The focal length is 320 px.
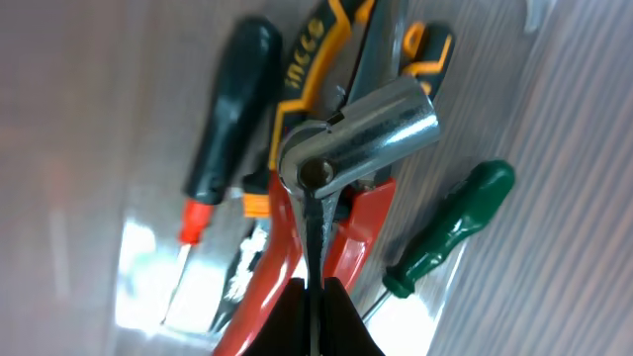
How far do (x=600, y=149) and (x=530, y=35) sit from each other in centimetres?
6.3

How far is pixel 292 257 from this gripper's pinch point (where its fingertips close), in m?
0.022

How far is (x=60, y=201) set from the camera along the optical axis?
0.149m

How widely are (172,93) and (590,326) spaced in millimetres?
239

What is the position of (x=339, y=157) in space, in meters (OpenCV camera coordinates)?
(0.006, -0.006, 0.082)

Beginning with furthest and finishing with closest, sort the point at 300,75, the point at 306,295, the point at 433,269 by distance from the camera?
the point at 433,269 > the point at 300,75 > the point at 306,295

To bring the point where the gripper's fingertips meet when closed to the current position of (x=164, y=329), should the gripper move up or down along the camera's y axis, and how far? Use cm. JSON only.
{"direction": "down", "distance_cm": 4.4}

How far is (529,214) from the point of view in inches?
6.02

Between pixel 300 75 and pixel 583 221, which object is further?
pixel 583 221

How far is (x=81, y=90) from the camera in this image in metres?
0.138

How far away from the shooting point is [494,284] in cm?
16.1

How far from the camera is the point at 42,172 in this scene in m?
0.146

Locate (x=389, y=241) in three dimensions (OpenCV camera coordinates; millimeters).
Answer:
(35, 30, 155)

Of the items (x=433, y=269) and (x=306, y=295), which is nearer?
(x=306, y=295)

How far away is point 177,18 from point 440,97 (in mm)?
116

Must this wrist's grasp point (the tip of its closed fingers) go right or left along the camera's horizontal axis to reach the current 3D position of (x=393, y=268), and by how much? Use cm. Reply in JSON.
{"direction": "right", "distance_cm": 3.7}

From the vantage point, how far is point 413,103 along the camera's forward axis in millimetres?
79

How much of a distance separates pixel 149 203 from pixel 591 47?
0.682 ft

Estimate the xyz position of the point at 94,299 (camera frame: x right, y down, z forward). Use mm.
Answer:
(-113, 61, 161)

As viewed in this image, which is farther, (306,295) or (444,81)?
(444,81)

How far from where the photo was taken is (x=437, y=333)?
168 mm

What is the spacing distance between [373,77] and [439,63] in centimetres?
2.9

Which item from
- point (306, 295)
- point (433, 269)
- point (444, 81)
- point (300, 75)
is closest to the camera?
point (306, 295)

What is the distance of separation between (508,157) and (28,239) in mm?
231

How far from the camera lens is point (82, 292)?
16.0 centimetres

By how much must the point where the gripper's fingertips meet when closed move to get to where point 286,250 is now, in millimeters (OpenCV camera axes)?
(-10, -8, 20)

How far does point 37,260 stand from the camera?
15.6cm
